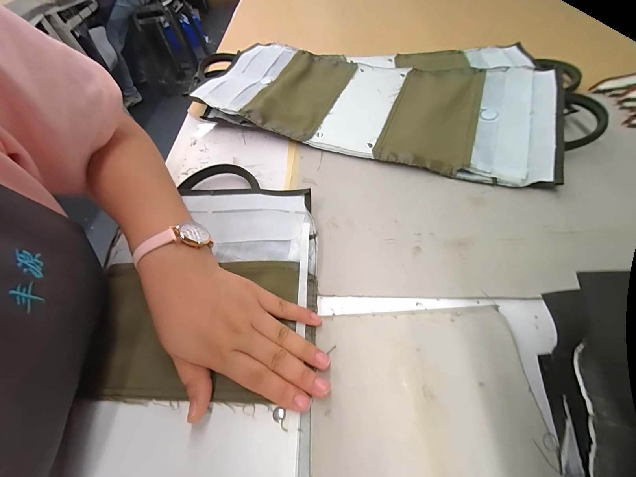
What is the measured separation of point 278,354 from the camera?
0.721ft

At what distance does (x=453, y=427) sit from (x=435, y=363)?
0.142ft

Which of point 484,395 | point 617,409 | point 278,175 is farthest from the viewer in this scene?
point 278,175

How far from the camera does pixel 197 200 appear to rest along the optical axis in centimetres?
32.1

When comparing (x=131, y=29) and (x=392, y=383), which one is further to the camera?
(x=131, y=29)

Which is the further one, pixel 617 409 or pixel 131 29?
pixel 131 29

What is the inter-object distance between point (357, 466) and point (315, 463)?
1.16 inches

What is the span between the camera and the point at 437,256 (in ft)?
0.919

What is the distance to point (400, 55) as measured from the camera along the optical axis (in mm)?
537

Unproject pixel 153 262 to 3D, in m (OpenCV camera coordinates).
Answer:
(-0.133, 0.019, 0.222)

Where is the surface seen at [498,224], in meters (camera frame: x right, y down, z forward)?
(0.191, -0.014, 0.290)

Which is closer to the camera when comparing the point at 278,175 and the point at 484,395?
the point at 484,395

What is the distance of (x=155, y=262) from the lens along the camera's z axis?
0.725ft

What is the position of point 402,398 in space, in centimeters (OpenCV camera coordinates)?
(6.5, 12.4, 21.1)

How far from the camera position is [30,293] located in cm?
16.5

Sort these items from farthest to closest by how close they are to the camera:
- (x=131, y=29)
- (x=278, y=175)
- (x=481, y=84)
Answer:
(x=131, y=29)
(x=481, y=84)
(x=278, y=175)

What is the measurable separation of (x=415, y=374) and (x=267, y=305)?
0.135 meters

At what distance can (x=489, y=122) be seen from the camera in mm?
375

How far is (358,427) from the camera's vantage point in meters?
0.203

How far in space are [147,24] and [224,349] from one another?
2.691 metres

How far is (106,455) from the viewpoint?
0.656 ft

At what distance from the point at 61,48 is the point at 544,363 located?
420 mm

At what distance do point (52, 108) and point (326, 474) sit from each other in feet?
1.091
